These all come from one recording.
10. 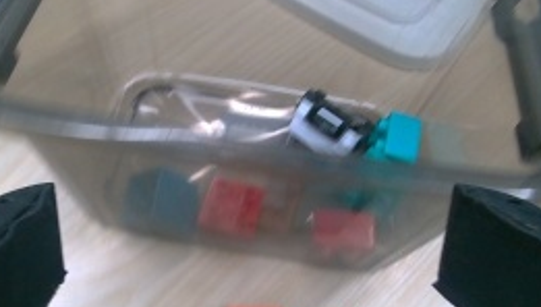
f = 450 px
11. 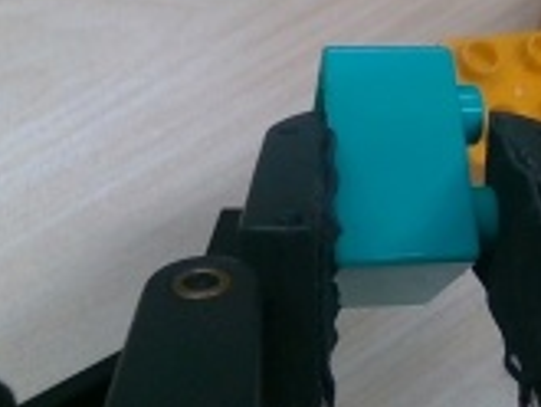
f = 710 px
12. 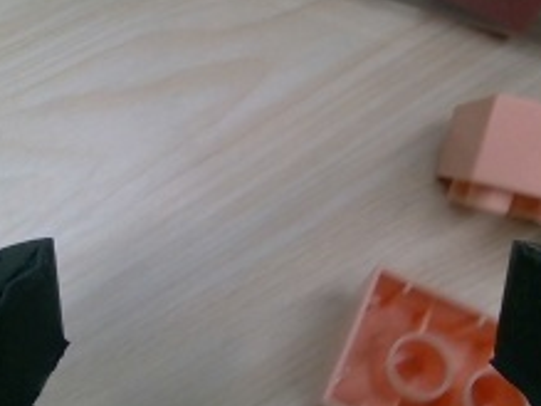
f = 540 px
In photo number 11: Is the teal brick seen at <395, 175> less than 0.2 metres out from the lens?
Yep.
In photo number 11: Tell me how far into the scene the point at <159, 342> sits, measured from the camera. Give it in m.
0.07 metres.
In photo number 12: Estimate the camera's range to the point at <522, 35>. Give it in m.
0.17 metres.
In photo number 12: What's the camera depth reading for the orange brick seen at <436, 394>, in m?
0.12 metres.
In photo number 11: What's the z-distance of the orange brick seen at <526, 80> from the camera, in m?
0.16 metres.
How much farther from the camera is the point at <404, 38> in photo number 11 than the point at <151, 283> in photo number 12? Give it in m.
0.05 metres.
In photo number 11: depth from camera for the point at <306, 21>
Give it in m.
0.18 metres.
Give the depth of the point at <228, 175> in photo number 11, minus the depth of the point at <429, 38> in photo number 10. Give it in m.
-0.20 metres.
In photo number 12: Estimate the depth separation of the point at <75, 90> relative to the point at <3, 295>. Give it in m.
0.08 metres.
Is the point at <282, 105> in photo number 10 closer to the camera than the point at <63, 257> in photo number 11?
Nope.
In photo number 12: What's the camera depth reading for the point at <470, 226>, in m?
0.15 metres.
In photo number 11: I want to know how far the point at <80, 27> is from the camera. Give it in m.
0.18 metres.
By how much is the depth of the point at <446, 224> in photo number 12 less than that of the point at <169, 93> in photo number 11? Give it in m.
0.03 metres.
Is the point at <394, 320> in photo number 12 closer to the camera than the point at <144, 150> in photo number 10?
Yep.
